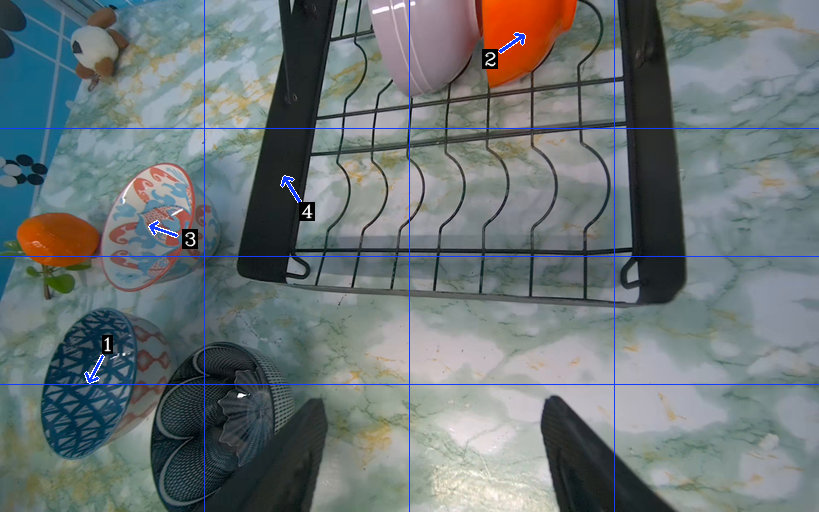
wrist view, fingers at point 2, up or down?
Up, in the image.
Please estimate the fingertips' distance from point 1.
The fingertips are 15 in from point 1.
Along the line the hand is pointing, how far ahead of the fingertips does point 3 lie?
9 in ahead.
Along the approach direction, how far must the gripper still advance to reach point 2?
About 7 in, forward only.
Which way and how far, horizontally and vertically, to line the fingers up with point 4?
Slide 5 in left and 1 in up.
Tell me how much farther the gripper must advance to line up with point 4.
Approx. 8 in.
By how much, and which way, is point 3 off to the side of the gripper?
Probably 12 in left.
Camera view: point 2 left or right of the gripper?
Right, as far as I can tell.
